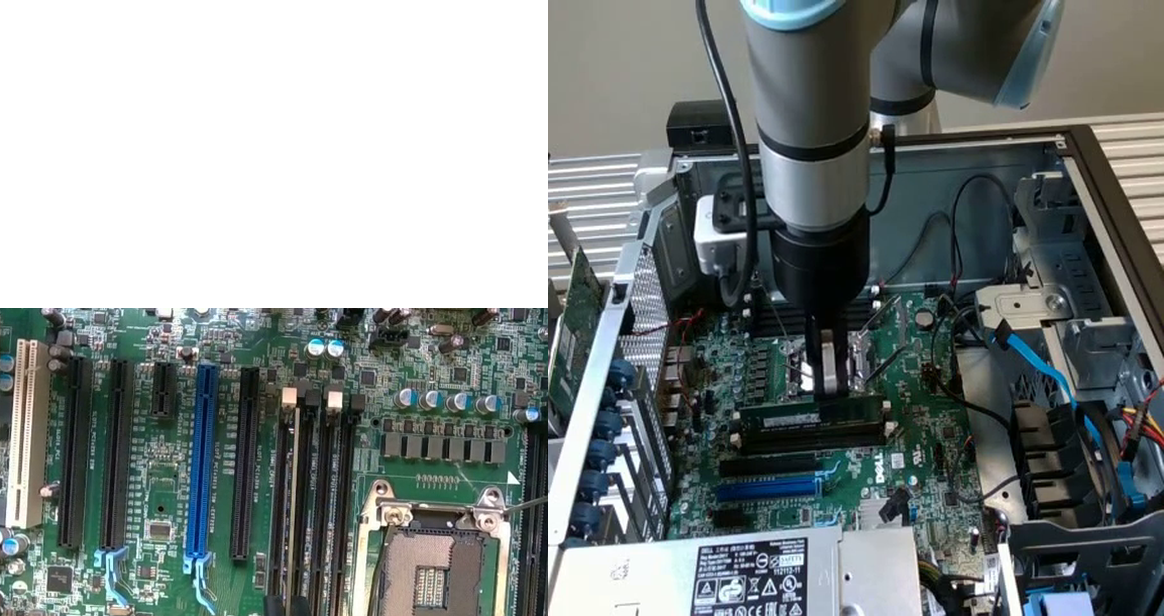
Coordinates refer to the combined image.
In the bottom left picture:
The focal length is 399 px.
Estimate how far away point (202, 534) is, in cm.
18.9
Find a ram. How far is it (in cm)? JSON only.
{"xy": [295, 475], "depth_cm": 19.2}
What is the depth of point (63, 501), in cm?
18.8
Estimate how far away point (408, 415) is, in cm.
19.7
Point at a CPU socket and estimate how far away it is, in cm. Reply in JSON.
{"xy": [437, 580], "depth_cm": 19.6}
